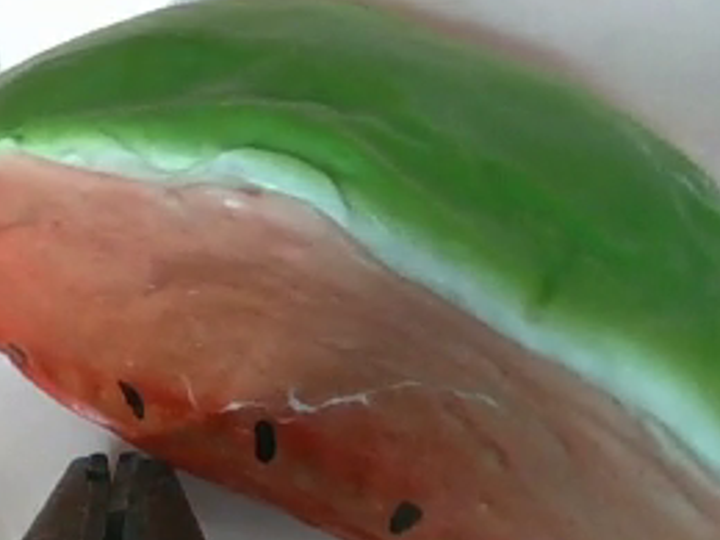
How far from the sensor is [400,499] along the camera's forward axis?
114 mm

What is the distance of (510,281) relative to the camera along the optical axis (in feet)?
0.307

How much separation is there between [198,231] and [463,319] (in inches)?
1.01

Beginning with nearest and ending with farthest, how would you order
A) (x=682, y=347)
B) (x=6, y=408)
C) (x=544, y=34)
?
1. (x=682, y=347)
2. (x=544, y=34)
3. (x=6, y=408)

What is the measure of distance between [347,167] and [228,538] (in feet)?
0.235

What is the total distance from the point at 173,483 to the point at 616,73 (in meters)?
0.070

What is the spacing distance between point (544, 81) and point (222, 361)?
4.2 cm

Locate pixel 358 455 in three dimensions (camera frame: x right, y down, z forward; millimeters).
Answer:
(0, 19, 112)

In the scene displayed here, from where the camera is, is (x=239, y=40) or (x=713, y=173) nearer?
(x=239, y=40)

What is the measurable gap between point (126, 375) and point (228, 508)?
3.6 centimetres

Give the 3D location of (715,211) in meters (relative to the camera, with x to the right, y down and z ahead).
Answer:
(0.032, -0.005, 0.106)

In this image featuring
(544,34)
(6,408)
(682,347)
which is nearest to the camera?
(682,347)

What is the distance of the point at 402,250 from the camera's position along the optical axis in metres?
0.095

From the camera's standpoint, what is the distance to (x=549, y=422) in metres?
0.099

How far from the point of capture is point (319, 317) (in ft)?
0.336

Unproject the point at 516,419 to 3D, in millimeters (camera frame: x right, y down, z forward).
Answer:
(14, 13, 100)

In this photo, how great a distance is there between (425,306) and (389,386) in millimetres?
11

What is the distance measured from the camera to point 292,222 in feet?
0.318

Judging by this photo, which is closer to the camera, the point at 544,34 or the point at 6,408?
the point at 544,34

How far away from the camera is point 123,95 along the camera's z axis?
0.105 m

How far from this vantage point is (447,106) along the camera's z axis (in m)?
0.102

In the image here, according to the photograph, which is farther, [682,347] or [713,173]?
[713,173]

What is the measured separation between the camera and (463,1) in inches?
5.10
